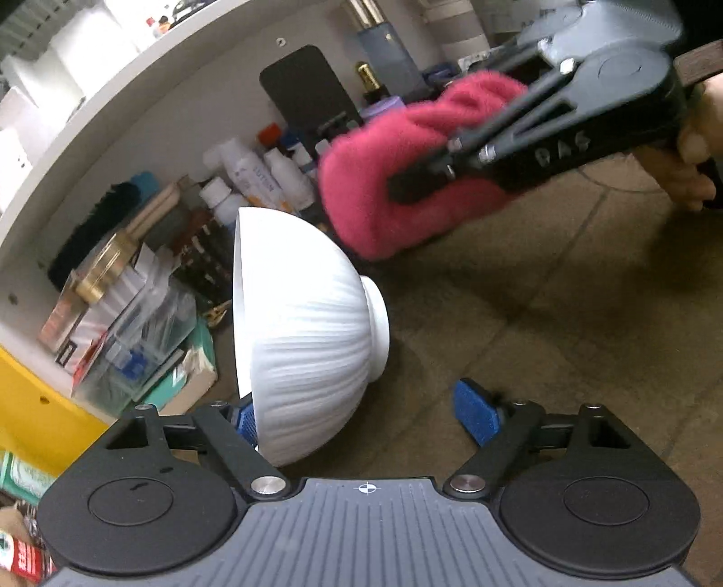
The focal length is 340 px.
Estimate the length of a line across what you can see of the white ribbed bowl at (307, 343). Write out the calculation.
Physical span: about 9.5 cm
Edge pixels: (309, 223), (314, 451)
Span in pixels = sqrt((314 - 309)^2 + (451 - 223)^2) = 228 px
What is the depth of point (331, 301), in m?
0.120
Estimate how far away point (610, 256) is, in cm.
16.2
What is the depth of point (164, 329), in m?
0.264
